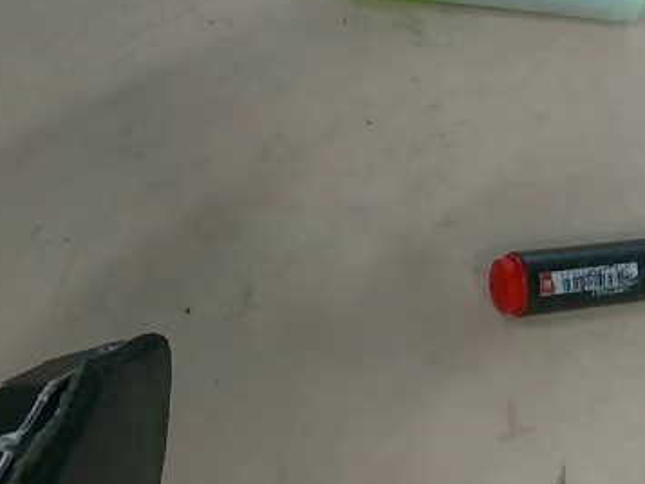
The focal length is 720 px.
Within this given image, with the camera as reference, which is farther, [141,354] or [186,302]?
[186,302]

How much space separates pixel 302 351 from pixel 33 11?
12.9 cm

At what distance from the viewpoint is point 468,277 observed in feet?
0.602

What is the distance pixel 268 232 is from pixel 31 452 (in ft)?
0.399

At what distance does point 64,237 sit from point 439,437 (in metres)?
0.104

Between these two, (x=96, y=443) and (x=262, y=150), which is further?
(x=262, y=150)

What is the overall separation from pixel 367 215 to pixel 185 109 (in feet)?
0.193

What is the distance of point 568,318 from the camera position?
0.595 feet

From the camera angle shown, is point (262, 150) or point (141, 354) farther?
point (262, 150)

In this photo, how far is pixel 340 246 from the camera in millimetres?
184

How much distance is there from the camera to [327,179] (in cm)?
19.3

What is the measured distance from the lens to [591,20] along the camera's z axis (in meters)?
0.231

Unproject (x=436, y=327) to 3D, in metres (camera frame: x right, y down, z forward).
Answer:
(0.028, 0.022, 0.176)

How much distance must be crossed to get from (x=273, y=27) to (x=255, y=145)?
1.68 inches

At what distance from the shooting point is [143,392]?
89 mm

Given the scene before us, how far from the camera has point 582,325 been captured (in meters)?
0.181

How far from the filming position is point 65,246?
178 mm

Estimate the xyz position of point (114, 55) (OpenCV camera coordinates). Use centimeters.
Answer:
(-5.9, -5.3, 20.6)

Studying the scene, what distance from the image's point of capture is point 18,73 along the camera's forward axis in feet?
0.658

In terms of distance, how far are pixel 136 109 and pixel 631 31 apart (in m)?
0.158

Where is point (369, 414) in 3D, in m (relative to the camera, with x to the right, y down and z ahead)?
(0.011, 0.040, 0.163)
